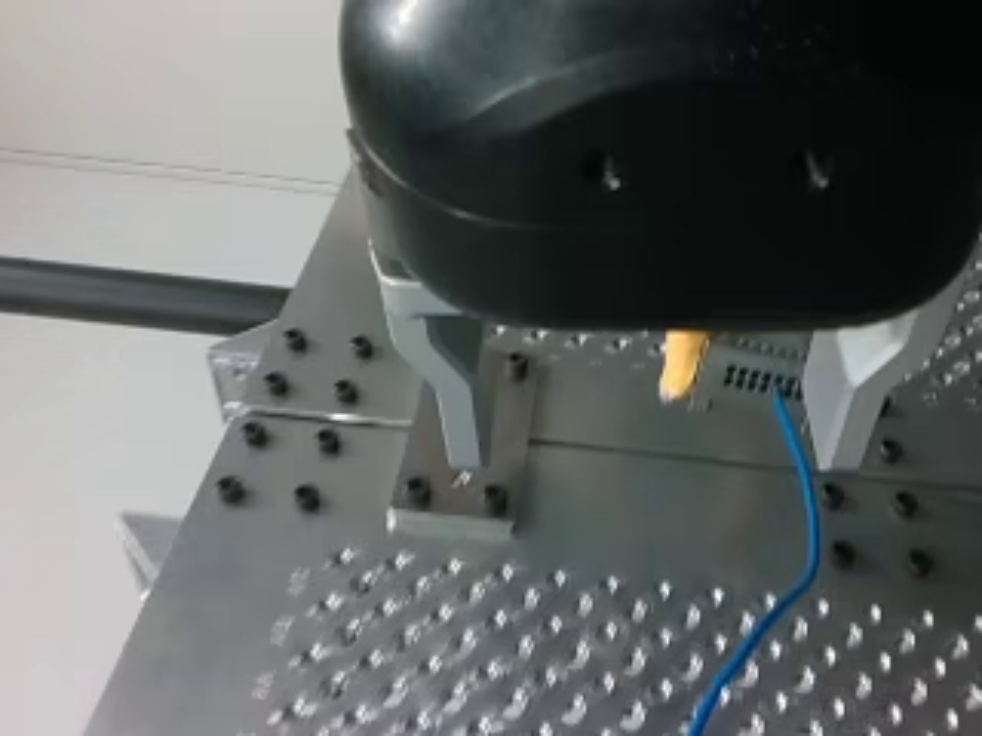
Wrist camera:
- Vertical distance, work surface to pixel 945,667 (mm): 0
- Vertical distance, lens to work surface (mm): 292
